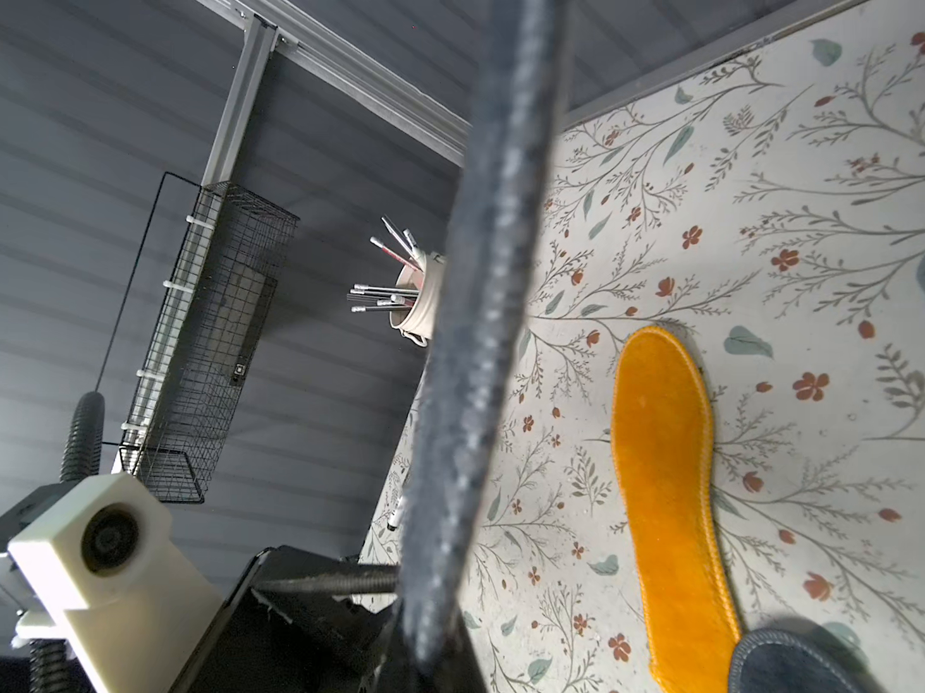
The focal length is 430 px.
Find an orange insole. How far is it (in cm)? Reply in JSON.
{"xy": [662, 430], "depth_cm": 30.3}
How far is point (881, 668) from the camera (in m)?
0.191
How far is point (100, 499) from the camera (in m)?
0.126
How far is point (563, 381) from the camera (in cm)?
41.3
